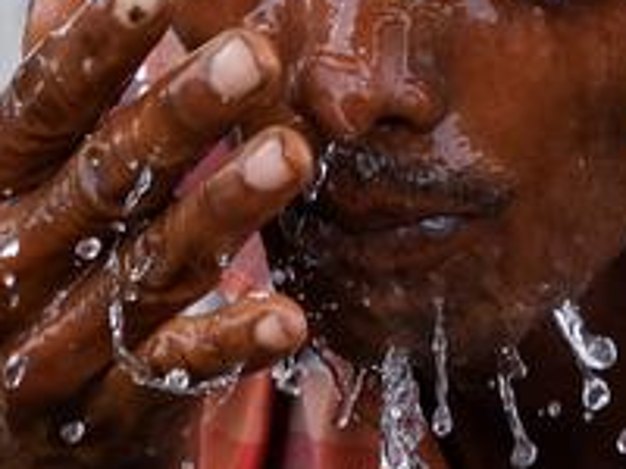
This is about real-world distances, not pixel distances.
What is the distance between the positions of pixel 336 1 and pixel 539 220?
0.24m

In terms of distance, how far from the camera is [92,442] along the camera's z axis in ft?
8.97

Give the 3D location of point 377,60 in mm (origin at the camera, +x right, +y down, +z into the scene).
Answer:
(44, -120, 2634)

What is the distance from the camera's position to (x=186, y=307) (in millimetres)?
2536

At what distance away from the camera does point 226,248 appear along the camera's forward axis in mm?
2498

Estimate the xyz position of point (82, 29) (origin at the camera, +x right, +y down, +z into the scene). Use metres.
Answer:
(-0.15, -0.14, 2.53)

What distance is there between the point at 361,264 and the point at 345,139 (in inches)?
5.1

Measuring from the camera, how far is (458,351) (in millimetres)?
2778

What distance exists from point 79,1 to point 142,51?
16cm

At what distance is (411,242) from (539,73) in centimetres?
16

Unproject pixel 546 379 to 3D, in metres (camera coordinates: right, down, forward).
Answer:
(0.19, 0.12, 3.07)

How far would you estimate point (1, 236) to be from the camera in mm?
2592

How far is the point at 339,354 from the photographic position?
9.28 ft

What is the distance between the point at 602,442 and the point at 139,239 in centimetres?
74

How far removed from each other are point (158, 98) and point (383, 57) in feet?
0.77

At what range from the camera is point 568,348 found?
3035mm

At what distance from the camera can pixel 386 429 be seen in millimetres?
3144

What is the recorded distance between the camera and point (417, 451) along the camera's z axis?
3157mm
